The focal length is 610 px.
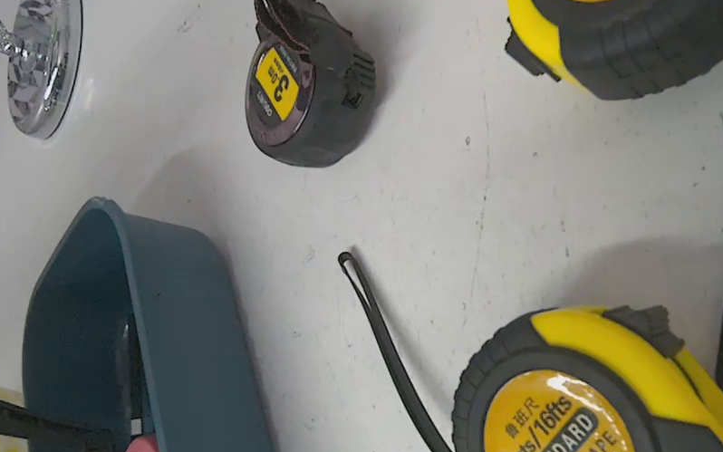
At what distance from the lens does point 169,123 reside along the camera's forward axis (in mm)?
371

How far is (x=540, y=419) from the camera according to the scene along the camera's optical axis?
0.156 meters

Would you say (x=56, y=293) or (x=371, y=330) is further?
(x=56, y=293)

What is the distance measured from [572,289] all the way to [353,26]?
14.2 cm

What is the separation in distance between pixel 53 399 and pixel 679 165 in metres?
0.348

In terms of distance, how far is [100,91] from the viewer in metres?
0.450

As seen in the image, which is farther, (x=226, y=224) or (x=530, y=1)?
(x=226, y=224)

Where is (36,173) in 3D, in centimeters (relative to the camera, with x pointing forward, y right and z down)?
(53.6, -29.9, -4.4)

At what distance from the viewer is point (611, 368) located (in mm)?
147

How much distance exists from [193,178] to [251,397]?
13.1 cm

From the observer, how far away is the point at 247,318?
0.296m

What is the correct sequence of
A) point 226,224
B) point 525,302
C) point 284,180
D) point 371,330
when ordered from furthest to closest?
point 226,224, point 284,180, point 371,330, point 525,302

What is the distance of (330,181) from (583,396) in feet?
0.481

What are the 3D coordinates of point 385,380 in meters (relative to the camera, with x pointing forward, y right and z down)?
(0.235, 0.009, 0.057)

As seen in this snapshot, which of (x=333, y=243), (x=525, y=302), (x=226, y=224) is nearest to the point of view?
(x=525, y=302)

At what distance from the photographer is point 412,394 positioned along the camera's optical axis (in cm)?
21.3

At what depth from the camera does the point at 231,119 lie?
325 millimetres

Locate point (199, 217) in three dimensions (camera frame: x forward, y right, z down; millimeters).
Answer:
(336, -91, -3)

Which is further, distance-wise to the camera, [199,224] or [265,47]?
[199,224]

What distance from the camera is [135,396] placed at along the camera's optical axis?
361mm

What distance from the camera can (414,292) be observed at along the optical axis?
0.231m

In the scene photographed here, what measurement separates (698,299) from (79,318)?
340mm

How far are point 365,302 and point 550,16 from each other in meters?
0.117
